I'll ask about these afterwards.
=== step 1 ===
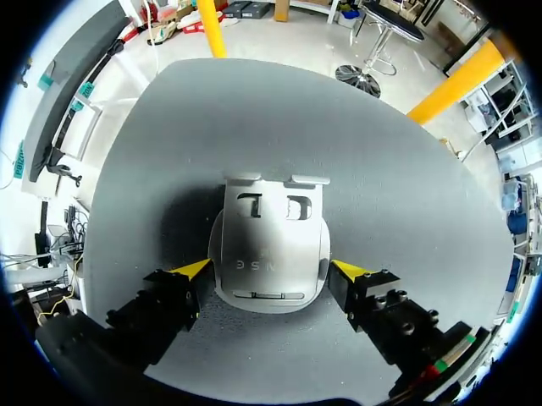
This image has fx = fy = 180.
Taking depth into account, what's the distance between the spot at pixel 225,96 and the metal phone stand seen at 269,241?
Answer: ~12.4 cm
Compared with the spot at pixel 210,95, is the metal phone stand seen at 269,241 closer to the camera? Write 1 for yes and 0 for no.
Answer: 1
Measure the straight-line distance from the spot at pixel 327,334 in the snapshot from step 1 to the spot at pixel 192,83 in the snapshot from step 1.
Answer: ~25.5 cm
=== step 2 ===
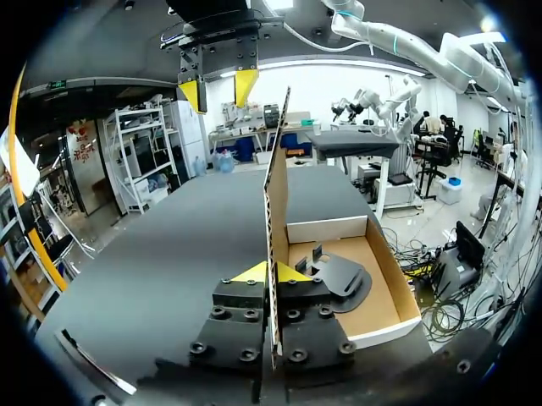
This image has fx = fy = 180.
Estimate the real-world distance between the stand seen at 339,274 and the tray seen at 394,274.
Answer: ~7.3 cm
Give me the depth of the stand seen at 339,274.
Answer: ~19.2 cm
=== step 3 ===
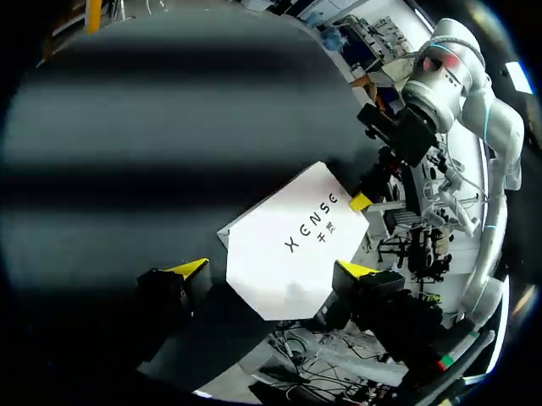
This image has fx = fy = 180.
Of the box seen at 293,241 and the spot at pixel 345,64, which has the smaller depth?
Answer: the box seen at 293,241
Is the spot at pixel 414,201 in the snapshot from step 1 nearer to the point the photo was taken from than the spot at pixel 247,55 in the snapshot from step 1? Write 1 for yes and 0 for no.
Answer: 1
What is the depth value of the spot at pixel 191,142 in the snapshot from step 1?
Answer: ~12.6 cm
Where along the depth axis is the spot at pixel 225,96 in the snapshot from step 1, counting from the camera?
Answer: ~13.3 cm
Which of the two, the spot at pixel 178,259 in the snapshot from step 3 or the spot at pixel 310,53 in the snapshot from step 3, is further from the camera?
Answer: the spot at pixel 310,53 in the snapshot from step 3
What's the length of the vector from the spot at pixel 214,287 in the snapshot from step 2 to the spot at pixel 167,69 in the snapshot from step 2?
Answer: ~486.0 cm
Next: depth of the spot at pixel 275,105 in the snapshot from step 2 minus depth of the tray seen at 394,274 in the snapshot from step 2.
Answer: ~399.9 cm
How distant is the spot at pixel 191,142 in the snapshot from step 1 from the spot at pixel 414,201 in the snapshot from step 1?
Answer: ~20.0 cm
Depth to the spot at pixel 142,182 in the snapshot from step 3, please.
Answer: ~16.7 cm
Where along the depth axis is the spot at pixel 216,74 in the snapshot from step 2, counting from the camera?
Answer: ~391.6 cm
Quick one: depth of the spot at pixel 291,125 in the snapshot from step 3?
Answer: ~31.6 cm
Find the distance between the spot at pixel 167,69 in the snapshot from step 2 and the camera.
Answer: ~288.2 cm
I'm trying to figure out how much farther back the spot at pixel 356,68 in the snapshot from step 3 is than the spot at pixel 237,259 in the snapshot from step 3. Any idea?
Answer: ~260.5 cm
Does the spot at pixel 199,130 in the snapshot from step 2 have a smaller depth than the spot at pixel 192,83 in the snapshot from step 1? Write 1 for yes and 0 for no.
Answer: 0
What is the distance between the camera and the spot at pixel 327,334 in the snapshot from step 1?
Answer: ~10.9 cm
